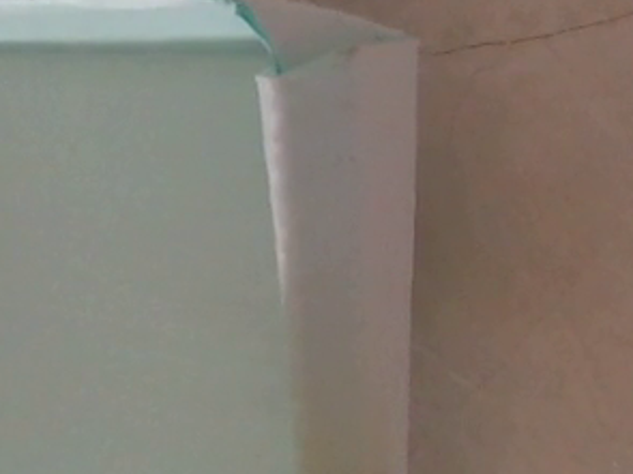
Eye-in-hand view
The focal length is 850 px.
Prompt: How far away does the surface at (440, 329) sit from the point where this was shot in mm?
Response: 124 millimetres.

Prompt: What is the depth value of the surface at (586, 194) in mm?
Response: 113 millimetres.

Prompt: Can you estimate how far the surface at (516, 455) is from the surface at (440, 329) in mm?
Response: 22 millimetres.

